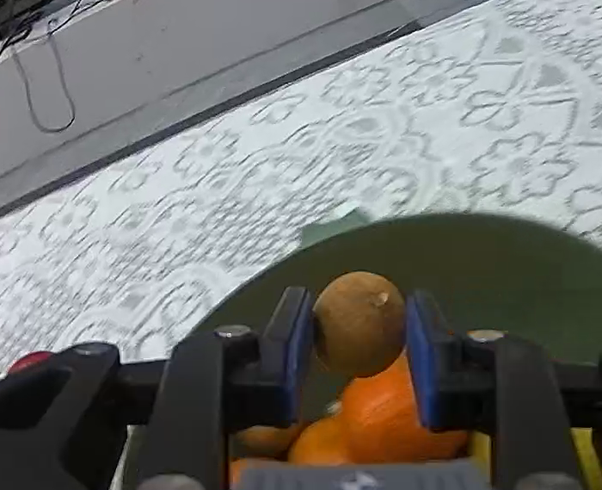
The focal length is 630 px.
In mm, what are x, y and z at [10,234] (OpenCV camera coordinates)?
(-277, -3, 573)

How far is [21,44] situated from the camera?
5.307 ft

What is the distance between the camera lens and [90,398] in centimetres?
8.2

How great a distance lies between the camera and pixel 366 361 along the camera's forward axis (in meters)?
0.141

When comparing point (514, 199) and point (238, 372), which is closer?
point (238, 372)

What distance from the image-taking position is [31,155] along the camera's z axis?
69.59 inches

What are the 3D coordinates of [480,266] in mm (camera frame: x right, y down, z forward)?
(73, 10, 259)

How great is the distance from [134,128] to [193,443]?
170.9 centimetres

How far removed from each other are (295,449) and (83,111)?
5.411ft

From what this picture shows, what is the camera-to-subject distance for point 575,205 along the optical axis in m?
0.344

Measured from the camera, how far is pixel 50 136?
174.3 centimetres

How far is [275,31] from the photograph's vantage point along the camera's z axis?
169.3 centimetres

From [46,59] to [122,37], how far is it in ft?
0.732

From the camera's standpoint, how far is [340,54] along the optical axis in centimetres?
156.9

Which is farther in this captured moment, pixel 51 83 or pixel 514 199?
pixel 51 83

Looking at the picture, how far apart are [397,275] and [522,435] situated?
0.204 metres

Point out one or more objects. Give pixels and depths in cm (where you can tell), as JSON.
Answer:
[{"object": "small brown round fruit", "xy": [360, 320], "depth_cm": 14.1}, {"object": "oranges", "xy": [380, 413], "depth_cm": 22.3}, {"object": "white lace cloth", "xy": [457, 124]}]

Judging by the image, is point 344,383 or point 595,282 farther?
point 344,383
